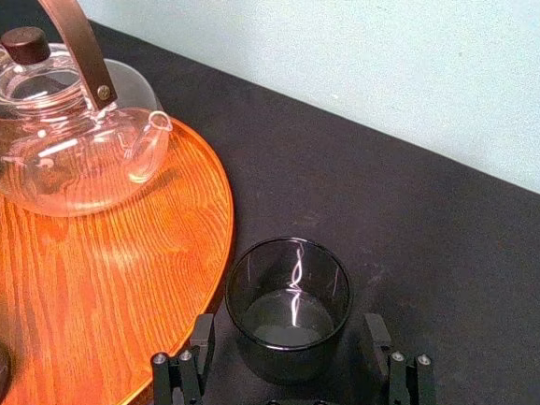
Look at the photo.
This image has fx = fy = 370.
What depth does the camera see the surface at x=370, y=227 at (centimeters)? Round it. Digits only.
28
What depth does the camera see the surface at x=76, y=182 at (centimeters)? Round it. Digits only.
27
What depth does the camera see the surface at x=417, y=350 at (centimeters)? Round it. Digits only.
22
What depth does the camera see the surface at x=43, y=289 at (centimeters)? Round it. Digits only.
25
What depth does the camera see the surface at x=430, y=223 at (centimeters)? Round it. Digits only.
28
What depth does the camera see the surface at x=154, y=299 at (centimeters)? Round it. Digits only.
25
